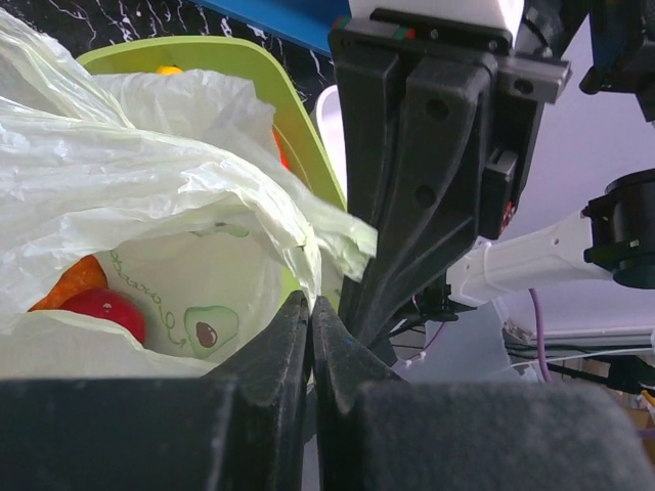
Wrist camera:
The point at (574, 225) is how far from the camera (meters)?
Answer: 0.437 meters
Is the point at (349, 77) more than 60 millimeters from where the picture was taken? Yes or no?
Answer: yes
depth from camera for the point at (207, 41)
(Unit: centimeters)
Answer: 49.9 centimeters
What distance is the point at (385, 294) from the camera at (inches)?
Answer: 7.3 inches
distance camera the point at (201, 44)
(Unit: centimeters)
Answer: 49.9 centimeters
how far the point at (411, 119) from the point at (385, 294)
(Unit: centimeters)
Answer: 7.4 centimeters
